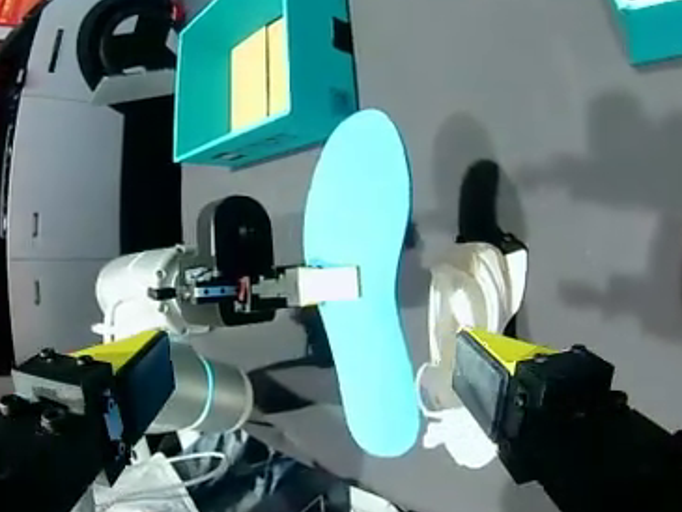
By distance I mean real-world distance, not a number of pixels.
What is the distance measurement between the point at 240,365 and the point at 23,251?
200.0 centimetres

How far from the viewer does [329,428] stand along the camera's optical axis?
2.197 ft

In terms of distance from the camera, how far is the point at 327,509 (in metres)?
1.813

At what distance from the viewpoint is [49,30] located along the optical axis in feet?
6.023

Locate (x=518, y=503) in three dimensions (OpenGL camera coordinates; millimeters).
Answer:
(246, -352, -431)

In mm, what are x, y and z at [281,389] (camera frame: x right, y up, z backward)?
(-114, -270, -757)

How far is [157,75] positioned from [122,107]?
204.4 centimetres

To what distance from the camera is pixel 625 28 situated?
0.238 m

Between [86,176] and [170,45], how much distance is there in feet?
4.292

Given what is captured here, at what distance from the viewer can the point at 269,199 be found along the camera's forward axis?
741 millimetres

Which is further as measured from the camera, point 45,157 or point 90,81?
point 90,81

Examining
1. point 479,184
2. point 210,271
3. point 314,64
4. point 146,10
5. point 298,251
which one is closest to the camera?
point 210,271

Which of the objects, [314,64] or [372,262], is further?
[314,64]

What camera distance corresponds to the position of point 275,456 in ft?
5.471

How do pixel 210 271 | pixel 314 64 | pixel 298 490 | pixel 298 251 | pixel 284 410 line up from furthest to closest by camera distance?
pixel 298 490, pixel 284 410, pixel 298 251, pixel 314 64, pixel 210 271

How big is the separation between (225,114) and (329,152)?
607 millimetres

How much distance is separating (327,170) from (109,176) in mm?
2578

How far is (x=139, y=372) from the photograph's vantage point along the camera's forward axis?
0.088m

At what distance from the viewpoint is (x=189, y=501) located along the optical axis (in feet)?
4.223

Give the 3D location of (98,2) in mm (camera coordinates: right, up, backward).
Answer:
(-1792, 1805, -2069)

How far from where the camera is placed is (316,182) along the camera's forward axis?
1.003 feet

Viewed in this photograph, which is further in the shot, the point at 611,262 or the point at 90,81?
the point at 90,81

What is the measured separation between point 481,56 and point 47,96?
266.4 centimetres
